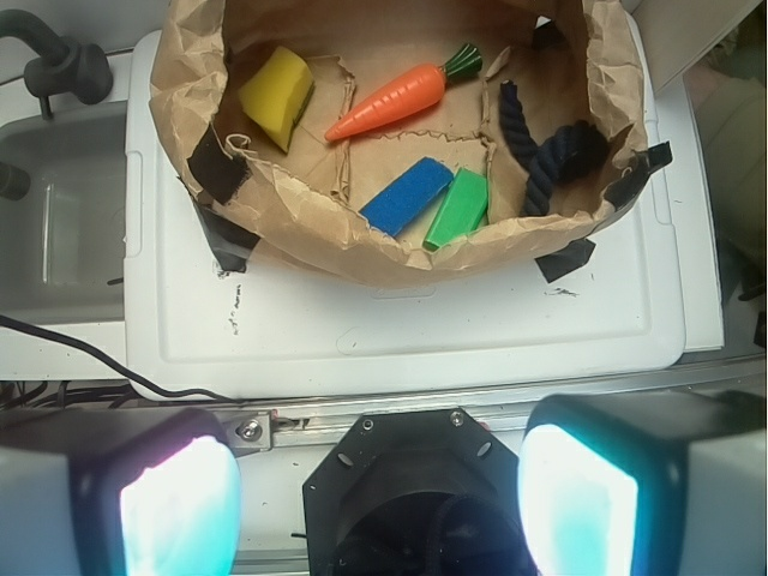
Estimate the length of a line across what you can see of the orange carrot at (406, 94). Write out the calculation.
Physical size ~ 12.5 cm
Opposite edges: (325, 135), (481, 57)
Size in the image = sqrt((481 - 325)**2 + (135 - 57)**2) = 174 px
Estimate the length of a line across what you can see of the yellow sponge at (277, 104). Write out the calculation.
Physical size ~ 5.2 cm
Opposite edges: (259, 125), (309, 70)
Size in the image = sqrt((309 - 259)**2 + (125 - 70)**2) = 74 px
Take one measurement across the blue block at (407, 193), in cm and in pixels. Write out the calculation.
Physical size ~ 2.8 cm
Opposite edges: (395, 180), (422, 211)
Size in the image = sqrt((422 - 395)**2 + (211 - 180)**2) = 41 px
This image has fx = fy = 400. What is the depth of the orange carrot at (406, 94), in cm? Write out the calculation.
Distance = focal length * physical size / size in the image = 400 * 12.5 / 174 = 28.7 cm
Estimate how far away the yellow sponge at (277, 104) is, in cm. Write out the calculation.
Distance = focal length * physical size / size in the image = 400 * 5.2 / 74 = 28.1 cm
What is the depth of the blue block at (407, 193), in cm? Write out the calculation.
Distance = focal length * physical size / size in the image = 400 * 2.8 / 41 = 27.3 cm
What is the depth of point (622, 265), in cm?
27.7
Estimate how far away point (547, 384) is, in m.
0.273
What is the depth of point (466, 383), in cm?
27.4
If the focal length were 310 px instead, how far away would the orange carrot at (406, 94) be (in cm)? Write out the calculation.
Distance = focal length * physical size / size in the image = 310 * 12.5 / 174 = 22.3 cm
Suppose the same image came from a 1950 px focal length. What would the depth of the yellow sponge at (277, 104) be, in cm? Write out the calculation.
Distance = focal length * physical size / size in the image = 1950 * 5.2 / 74 = 137.0 cm
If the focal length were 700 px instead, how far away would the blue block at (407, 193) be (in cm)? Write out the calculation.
Distance = focal length * physical size / size in the image = 700 * 2.8 / 41 = 47.8 cm
